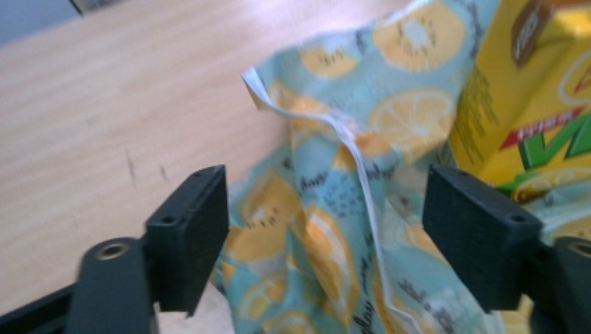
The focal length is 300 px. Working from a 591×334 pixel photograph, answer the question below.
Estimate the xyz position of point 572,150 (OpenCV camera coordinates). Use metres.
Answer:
(0.121, -0.007, 0.132)

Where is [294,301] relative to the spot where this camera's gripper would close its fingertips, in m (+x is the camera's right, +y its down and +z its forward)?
(-0.010, 0.057, 0.030)

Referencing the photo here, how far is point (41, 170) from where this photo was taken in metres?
0.229

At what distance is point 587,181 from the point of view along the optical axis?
0.150m

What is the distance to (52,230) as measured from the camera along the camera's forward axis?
197mm

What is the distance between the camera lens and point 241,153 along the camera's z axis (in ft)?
0.701

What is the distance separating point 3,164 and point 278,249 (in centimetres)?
24.0

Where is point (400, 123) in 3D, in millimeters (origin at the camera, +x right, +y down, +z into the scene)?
(51, -22, 148)

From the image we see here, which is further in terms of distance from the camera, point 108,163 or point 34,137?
point 34,137

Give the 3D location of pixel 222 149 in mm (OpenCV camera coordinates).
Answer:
(-53, -13, 218)

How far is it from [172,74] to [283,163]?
0.531ft

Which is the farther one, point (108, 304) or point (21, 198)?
point (21, 198)

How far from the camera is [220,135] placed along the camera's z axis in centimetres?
22.6

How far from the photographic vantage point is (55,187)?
0.717ft

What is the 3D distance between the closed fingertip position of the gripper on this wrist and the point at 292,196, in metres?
0.063

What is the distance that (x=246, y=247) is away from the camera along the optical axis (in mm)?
164

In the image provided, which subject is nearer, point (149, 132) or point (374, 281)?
point (374, 281)

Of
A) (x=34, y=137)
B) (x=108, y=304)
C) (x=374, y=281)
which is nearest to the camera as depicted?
(x=108, y=304)

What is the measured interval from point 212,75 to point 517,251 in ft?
0.847

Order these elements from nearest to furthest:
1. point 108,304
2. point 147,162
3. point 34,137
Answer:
point 108,304 < point 147,162 < point 34,137

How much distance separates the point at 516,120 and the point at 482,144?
23mm

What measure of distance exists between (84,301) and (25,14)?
1397 millimetres

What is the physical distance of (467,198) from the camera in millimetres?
76

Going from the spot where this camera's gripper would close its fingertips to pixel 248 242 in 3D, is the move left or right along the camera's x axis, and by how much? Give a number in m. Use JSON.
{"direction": "left", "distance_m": 0.035}

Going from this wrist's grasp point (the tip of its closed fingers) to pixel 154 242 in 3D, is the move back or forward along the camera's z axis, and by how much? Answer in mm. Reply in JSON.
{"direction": "back", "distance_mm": 45}

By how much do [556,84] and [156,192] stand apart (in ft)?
0.703

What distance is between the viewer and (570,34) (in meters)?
0.092
